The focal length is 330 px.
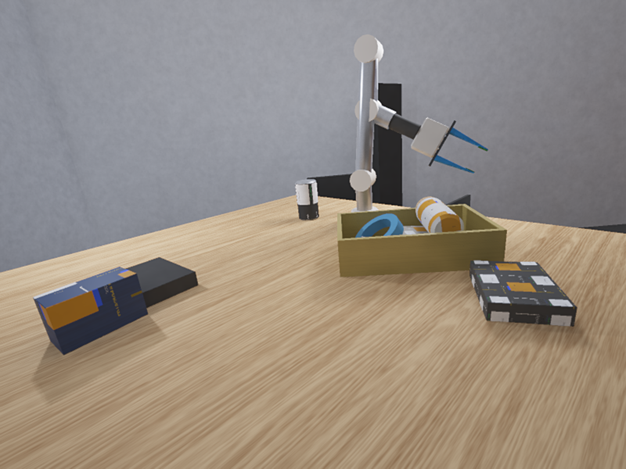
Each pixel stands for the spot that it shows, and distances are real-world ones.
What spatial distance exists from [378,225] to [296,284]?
245 mm

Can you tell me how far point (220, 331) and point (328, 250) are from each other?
1.141ft

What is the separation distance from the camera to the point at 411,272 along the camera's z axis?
618 mm

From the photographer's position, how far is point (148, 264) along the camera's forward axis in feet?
2.312

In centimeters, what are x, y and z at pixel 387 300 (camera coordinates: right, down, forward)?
(12.1, 10.7, 53.3)

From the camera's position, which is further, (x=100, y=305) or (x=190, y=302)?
(x=190, y=302)

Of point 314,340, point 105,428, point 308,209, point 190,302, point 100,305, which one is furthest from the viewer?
point 308,209

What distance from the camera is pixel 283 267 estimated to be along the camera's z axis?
0.700 m

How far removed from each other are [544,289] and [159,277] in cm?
64.5

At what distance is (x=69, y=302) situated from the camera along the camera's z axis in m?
0.468

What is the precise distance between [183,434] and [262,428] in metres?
0.079

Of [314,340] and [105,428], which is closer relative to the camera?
[105,428]

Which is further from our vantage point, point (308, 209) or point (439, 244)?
point (308, 209)

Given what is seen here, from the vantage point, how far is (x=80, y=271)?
0.790m

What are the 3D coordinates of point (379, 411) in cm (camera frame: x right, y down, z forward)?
(6.7, 17.9, 33.1)

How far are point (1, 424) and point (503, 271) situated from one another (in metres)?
0.686

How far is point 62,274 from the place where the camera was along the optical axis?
78.1cm

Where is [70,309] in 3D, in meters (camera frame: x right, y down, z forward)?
(-0.348, 0.108, 0.470)

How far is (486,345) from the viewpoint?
41.0 centimetres

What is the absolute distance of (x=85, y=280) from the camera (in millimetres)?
529

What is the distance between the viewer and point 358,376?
0.380 m

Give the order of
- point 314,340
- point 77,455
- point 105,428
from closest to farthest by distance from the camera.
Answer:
point 77,455, point 105,428, point 314,340

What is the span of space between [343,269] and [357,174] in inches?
14.76
